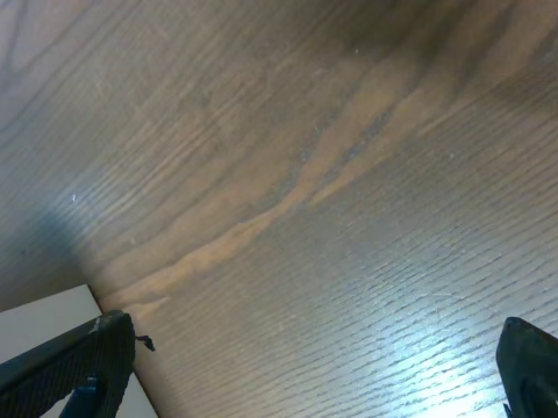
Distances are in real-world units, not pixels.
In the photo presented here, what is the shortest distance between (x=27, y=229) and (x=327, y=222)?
0.29 metres

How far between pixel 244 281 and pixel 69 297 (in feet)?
0.52

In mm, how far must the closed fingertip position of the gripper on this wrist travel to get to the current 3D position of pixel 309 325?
159

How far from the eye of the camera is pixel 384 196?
0.22m

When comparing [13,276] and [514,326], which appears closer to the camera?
[514,326]

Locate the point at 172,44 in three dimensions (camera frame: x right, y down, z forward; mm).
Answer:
(-74, -115, 270)

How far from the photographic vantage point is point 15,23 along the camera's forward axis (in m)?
0.34

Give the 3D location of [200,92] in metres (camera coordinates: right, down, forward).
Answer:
(-0.053, -0.080, 0.264)

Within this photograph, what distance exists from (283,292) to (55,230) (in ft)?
0.74

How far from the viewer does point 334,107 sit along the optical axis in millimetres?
223

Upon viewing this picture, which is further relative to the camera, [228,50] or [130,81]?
[130,81]

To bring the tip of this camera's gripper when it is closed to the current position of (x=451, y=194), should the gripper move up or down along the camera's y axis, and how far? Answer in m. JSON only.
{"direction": "up", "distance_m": 0.042}

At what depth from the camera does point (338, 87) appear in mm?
220

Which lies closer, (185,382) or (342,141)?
(342,141)

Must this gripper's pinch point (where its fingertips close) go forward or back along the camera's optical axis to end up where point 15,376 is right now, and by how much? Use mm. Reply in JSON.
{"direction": "back", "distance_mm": 26}

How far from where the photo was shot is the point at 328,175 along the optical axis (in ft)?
0.75

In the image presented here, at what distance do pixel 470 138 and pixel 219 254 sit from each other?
0.589 feet

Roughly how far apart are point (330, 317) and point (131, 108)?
0.21 metres

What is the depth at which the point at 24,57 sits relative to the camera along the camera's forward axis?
341mm

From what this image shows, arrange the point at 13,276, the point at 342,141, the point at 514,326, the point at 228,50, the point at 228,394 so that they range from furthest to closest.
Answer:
the point at 13,276, the point at 228,394, the point at 228,50, the point at 342,141, the point at 514,326

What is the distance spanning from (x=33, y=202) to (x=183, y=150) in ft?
0.58

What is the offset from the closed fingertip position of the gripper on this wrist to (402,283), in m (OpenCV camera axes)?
(0.065, 0.010, 0.122)

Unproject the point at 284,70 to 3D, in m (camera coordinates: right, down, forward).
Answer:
(0.004, -0.086, 0.235)

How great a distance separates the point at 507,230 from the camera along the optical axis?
188 mm

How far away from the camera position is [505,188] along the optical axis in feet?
0.61

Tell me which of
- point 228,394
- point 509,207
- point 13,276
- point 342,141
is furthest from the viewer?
point 13,276

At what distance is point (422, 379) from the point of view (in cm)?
21.8
